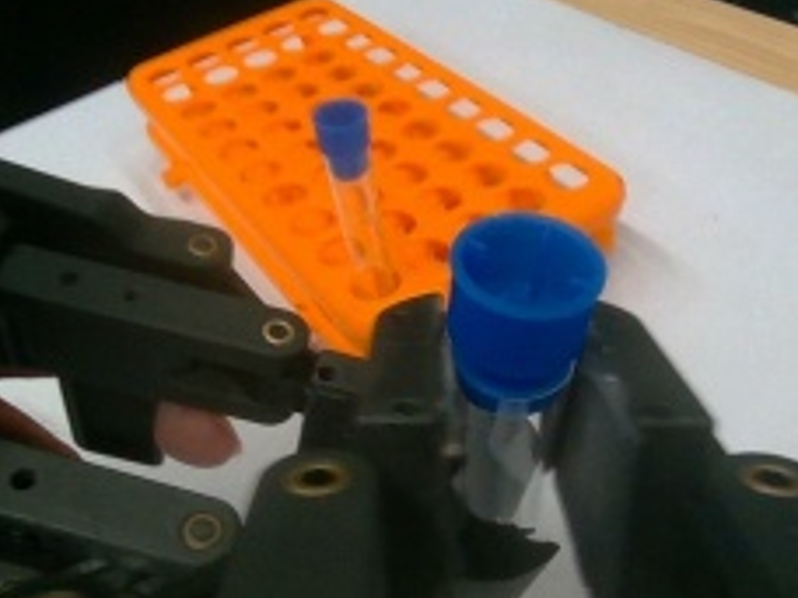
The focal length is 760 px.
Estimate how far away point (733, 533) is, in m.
0.064
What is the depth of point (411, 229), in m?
0.293
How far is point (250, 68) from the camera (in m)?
0.385
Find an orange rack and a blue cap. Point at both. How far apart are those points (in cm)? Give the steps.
Orange rack: at (470, 162), depth ≈ 30.9 cm
Blue cap: at (526, 260), depth ≈ 8.8 cm
Difference in the image plane ≈ 5.8 cm
Depth difference = 30.9 - 8.8 = 22.1 cm
Distance = √(difference in the image plane² + depth difference²) = √(5.8² + 22.1²) = 22.8 cm
